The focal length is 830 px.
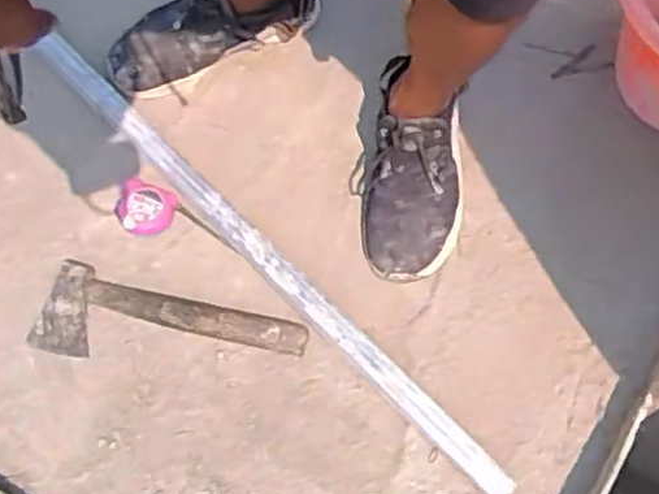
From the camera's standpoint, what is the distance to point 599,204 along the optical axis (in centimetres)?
105.9

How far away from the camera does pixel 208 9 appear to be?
3.448 feet

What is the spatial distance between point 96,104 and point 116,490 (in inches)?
19.31

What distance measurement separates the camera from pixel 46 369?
3.247 feet

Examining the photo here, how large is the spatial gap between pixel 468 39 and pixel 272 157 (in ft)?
1.224

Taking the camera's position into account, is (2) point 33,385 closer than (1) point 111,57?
Yes

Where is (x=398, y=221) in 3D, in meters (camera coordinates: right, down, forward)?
(0.083, -0.031, 1.003)

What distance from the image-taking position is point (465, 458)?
0.886m

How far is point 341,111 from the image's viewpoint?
3.644 feet

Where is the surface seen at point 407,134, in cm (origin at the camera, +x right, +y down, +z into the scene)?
(9.1, -13.2, 97.5)

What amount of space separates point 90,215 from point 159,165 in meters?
0.107

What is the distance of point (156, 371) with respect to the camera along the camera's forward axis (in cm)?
97.9

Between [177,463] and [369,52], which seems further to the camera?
[369,52]

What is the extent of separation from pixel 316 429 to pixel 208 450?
12.5cm

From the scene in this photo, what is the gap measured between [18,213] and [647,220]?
0.794 m

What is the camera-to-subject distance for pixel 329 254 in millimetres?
1045

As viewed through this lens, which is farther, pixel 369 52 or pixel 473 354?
pixel 369 52

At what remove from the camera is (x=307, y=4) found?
1093 millimetres

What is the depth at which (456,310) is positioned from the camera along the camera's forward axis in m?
1.011

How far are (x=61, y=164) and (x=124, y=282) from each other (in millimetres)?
175

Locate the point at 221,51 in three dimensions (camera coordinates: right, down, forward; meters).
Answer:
(-0.140, -0.255, 1.088)
